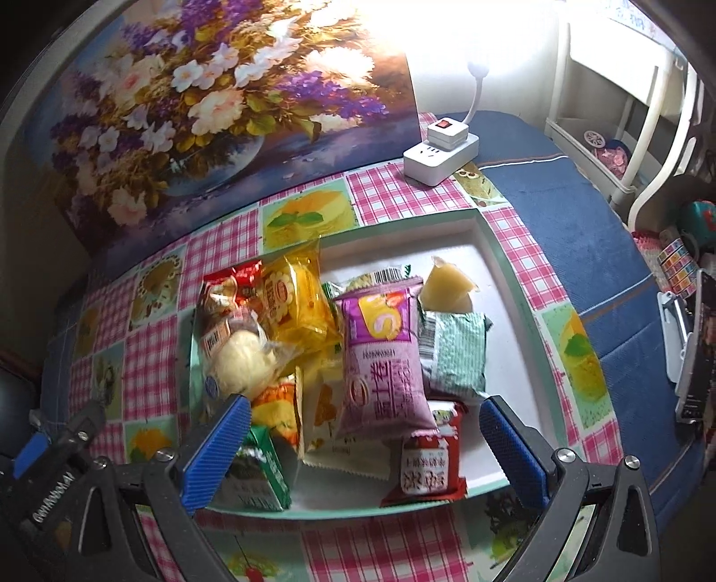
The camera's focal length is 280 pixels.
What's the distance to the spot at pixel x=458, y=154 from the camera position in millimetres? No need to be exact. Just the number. 282
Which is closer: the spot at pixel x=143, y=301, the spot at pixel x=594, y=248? spot at pixel x=594, y=248
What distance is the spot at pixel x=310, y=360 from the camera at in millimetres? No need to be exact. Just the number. 218
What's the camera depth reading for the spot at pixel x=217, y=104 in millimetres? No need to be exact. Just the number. 224
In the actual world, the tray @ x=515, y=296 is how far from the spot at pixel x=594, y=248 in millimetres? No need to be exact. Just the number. 153
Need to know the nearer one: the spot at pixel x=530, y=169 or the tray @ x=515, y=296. tray @ x=515, y=296
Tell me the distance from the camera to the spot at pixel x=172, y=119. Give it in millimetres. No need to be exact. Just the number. 216
